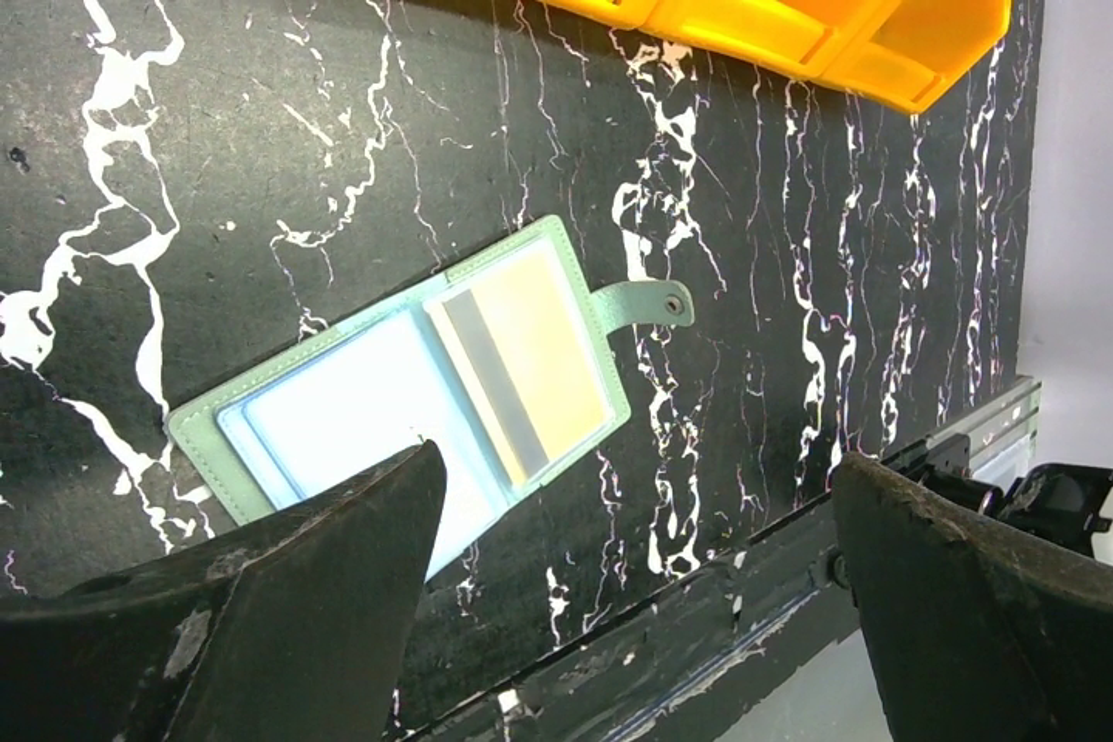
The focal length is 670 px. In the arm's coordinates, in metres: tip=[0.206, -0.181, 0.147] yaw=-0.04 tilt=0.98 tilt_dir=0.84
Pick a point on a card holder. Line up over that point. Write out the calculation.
Card holder: at (466, 367)
Going straight down, the gripper lands at: (390, 379)
Gap right in the picture ≈ 0.029 m
Gap up in the picture ≈ 0.001 m
Picture right, in the arm's axes = (cos(yaw), sin(yaw)) = (cos(-0.04), sin(-0.04)) = (0.999, -0.040)
Picture up, in the arm's axes = (-sin(yaw), cos(yaw)) = (0.040, 0.999)
Move = gap right × picture right + gap up × picture up = 0.029 × (0.999, -0.040) + 0.001 × (0.040, 0.999) = (0.029, 0.000) m
Goal = tip + move = (0.206, -0.181) + (0.029, 0.000) = (0.235, -0.181) m
Distance to move = √(0.029² + 0.000²) = 0.029 m
Lined up before the move (within 0.02 m)? 0.029 ≥ 0.02, so no
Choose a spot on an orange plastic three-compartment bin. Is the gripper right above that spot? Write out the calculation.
Orange plastic three-compartment bin: at (889, 50)
Going straight down, the gripper lands at: (390, 379)
Gap right in the picture ≈ 0.260 m
Gap up in the picture ≈ 0.154 m
Picture right, in the arm's axes = (cos(yaw), sin(yaw)) = (cos(-0.04), sin(-0.04)) = (0.999, -0.040)
Picture up, in the arm's axes = (-sin(yaw), cos(yaw)) = (0.040, 0.999)
Move = gap right × picture right + gap up × picture up = 0.260 × (0.999, -0.040) + 0.154 × (0.040, 0.999) = (0.266, 0.143) m
Goal = tip + move = (0.206, -0.181) + (0.266, 0.143) = (0.472, -0.038) m
Distance to move = √(0.266² + 0.143²) = 0.302 m
Lined up (within 0.02 m)? 0.302 ≥ 0.02, so no
